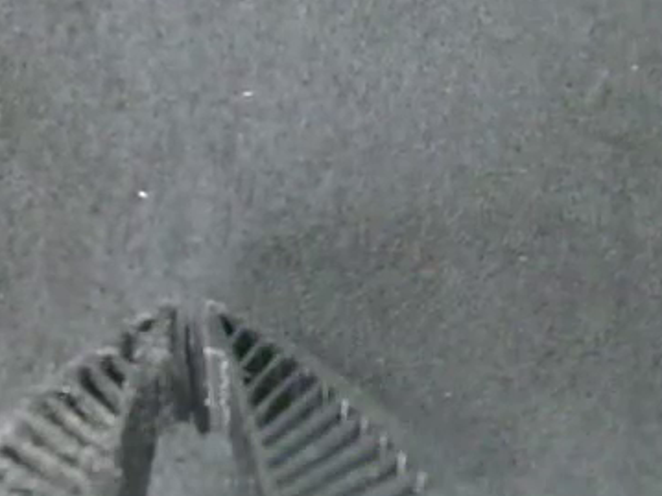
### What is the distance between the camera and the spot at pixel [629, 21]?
14.8 cm

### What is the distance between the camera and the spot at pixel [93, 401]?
10.2 cm

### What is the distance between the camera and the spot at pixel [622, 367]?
15.3 cm

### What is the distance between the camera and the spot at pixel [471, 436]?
15.2 cm

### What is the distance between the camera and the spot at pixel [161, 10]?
14.0 cm

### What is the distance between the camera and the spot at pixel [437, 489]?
9.0 cm

